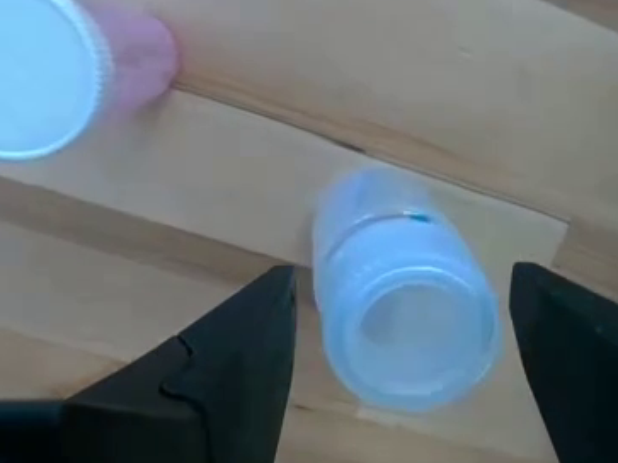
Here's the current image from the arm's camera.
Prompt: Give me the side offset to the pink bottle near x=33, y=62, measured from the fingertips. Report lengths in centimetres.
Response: Estimate: 5.7 centimetres left.

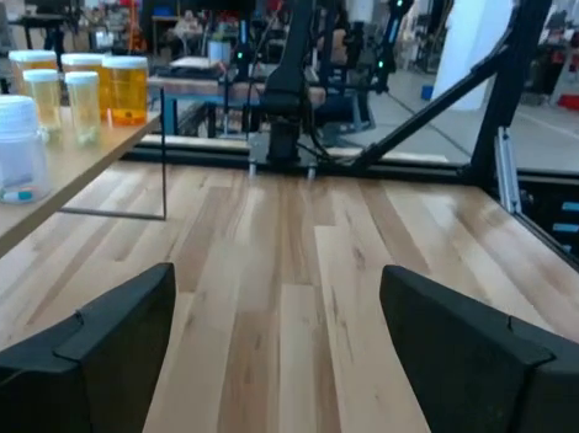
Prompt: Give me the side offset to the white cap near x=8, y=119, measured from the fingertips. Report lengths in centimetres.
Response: Estimate: 15.3 centimetres left.

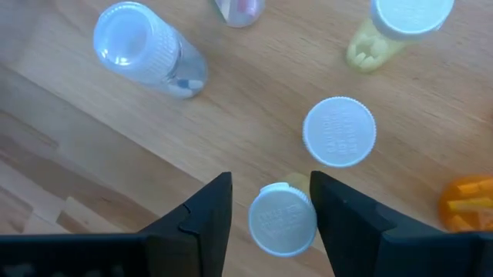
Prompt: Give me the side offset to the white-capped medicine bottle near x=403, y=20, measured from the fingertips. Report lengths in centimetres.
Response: Estimate: 4.5 centimetres right.

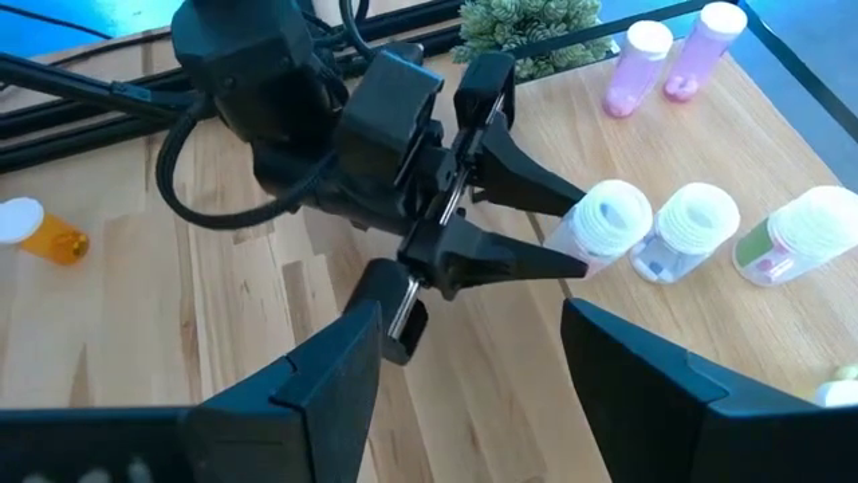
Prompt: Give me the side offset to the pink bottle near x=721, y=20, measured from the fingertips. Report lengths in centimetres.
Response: Estimate: 16.2 centimetres right.

